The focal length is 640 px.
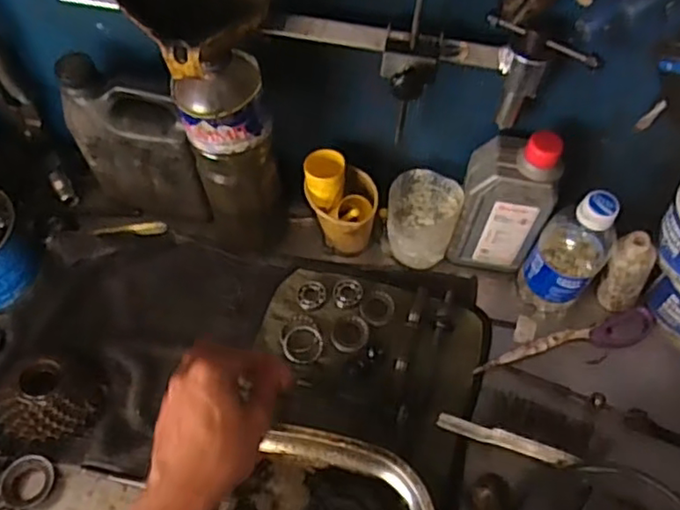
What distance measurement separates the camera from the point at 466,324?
64.7cm

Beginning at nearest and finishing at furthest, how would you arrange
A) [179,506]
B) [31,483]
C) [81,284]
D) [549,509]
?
1. [179,506]
2. [549,509]
3. [31,483]
4. [81,284]

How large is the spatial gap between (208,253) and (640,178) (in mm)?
439

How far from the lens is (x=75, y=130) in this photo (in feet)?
1.993

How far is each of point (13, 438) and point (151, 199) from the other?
0.267 m

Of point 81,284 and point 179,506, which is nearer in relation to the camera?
point 179,506

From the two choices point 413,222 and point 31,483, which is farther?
point 413,222

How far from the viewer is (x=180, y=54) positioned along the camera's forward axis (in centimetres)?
41.8

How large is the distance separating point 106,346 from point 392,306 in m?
0.290

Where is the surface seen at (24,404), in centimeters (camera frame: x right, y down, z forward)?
(-28.4, 13.5, 57.2)

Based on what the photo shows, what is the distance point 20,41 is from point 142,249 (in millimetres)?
234

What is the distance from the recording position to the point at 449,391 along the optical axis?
61.7cm

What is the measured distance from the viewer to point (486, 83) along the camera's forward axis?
56.0 cm

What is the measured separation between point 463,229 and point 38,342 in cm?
43.7

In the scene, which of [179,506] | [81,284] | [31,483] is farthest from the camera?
[81,284]

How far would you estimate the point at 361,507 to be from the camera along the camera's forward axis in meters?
0.545

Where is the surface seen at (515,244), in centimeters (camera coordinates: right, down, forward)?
(17.5, -1.0, 63.6)

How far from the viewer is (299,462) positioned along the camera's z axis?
56.4 cm

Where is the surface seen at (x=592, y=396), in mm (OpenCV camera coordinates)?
(241, 135, 609)

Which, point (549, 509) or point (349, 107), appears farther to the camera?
point (349, 107)

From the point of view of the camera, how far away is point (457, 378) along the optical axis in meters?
0.623

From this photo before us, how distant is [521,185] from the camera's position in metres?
0.566

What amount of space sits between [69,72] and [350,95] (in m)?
0.253
